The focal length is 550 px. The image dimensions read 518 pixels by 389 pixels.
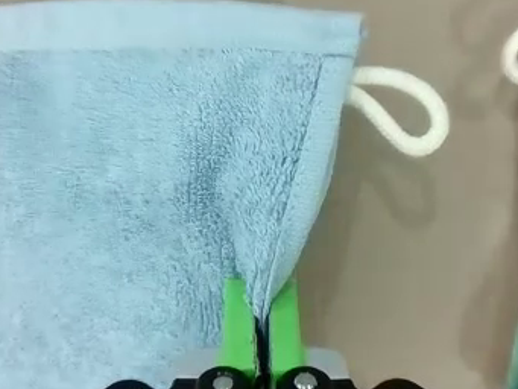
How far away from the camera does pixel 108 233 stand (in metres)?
0.172

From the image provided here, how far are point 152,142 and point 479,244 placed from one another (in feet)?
0.420

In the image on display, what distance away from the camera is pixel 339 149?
0.639ft

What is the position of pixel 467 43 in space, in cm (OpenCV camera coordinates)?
(7.5, -5.4, 18.4)

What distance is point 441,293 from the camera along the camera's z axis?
206 mm

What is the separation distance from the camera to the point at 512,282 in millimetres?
204

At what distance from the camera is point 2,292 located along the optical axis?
181mm

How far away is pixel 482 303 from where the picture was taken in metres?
0.206

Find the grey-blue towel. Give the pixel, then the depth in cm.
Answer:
(34, 197), 17.3 cm

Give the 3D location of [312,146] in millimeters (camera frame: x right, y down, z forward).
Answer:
(15, -13, 150)

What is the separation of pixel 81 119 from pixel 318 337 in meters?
0.122

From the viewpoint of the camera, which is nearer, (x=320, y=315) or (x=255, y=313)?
(x=255, y=313)

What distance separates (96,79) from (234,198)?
0.187 feet

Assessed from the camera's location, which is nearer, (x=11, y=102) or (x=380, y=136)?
(x=11, y=102)

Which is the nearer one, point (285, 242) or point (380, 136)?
point (285, 242)

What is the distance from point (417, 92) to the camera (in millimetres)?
183

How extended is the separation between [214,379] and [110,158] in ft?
0.282

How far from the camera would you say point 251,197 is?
0.504 ft
